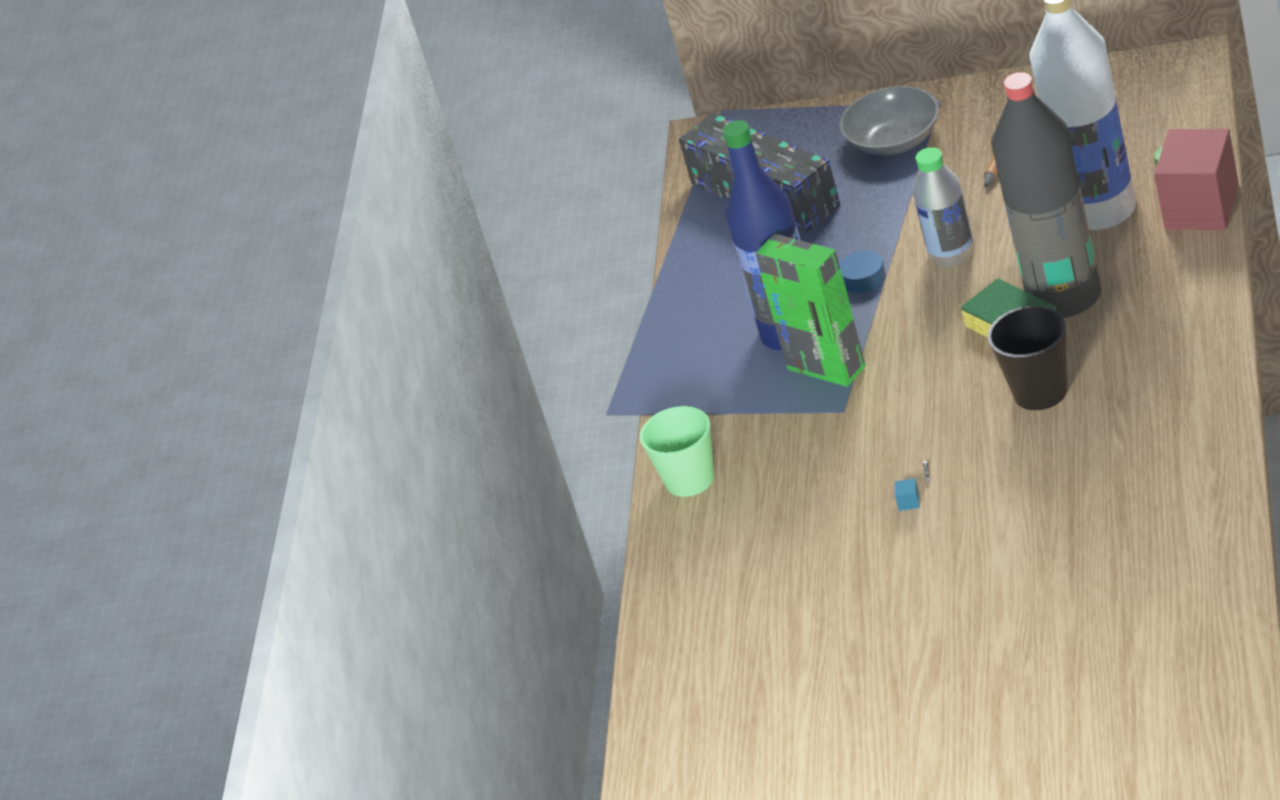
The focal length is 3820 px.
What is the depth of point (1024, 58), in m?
5.061
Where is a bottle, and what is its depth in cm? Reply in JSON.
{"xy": [1044, 201], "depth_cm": 431.5}
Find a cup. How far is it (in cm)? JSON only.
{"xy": [680, 449], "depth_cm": 437.1}
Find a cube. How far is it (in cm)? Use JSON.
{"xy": [907, 494], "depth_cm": 422.1}
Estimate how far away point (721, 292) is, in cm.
461.0
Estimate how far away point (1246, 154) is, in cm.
513.9
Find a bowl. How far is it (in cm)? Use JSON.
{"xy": [890, 120], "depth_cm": 478.5}
